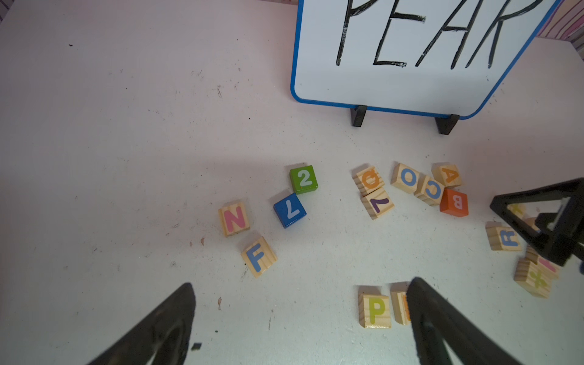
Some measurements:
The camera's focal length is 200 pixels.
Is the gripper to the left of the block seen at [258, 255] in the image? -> No.
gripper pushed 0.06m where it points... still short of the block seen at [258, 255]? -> Yes.
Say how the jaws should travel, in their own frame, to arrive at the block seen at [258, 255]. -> 0.037m left, then 0.080m down, then 0.100m forward.
